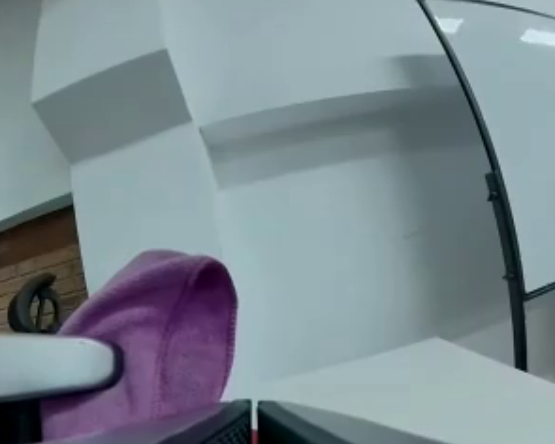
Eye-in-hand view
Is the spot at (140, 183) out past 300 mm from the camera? Yes.
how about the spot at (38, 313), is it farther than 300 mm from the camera Yes.
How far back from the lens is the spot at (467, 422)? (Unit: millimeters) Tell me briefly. Approximately 308 mm.
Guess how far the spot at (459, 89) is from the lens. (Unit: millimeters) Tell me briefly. Close to 842 mm.
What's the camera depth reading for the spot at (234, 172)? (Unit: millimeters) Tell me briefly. Approximately 898 mm.
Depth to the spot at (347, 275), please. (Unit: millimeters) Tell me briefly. About 860 mm.
